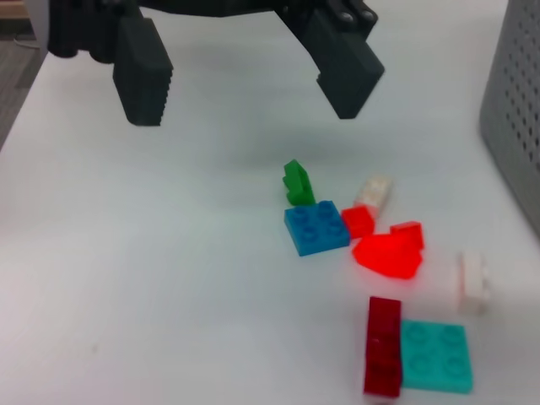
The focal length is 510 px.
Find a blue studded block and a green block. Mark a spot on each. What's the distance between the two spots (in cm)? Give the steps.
Blue studded block: at (317, 229), depth ≈ 30.0 cm
Green block: at (297, 179), depth ≈ 32.4 cm
Difference in the image plane ≈ 3.3 cm
Depth difference = 32.4 - 30.0 = 2.4 cm
Total distance = sqrt(difference in the image plane^2 + depth difference^2) = sqrt(3.3^2 + 2.4^2) = 4.1 cm
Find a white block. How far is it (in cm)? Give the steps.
Location: (473, 284)
Opposite edges: (474, 253), (474, 313)
Size in the image = 313 - 253 = 60 px
Real size ≈ 3.3 cm
Depth = focal length * real size / size in the image = 510 * 3.3 / 60 = 28.1 cm
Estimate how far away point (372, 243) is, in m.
0.29
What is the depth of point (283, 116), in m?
0.40
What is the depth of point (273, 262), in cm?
29.6
